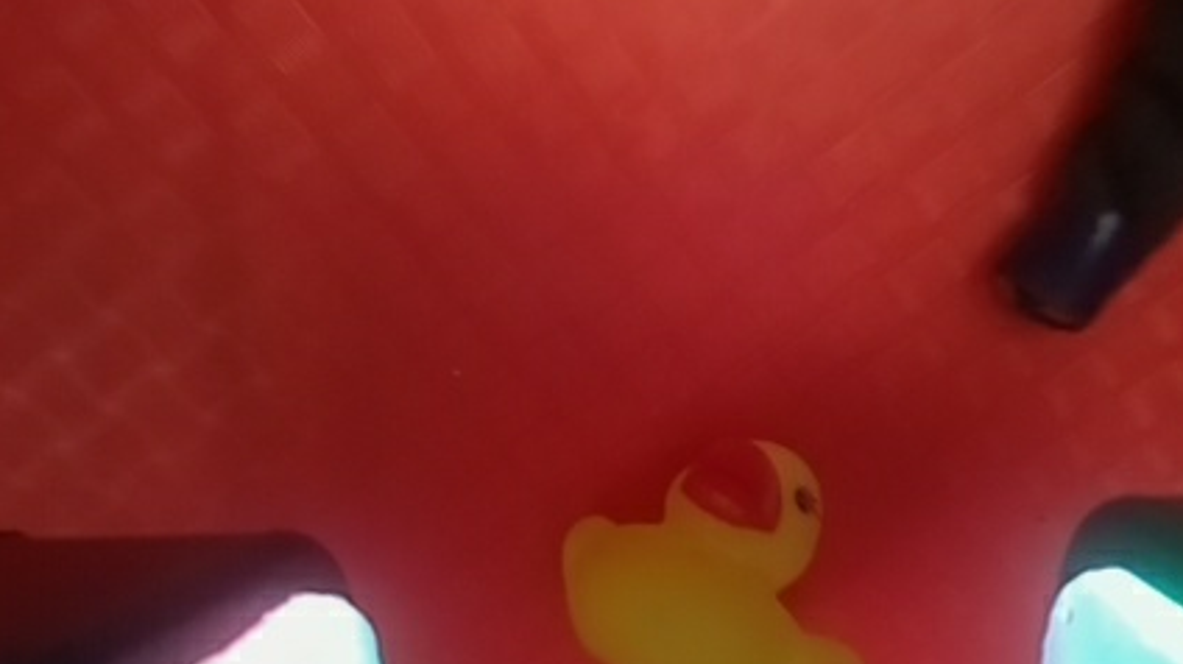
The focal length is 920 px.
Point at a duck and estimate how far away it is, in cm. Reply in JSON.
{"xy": [707, 595], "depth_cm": 9.1}
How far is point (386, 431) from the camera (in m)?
0.108
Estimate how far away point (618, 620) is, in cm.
9.2
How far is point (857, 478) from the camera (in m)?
0.114
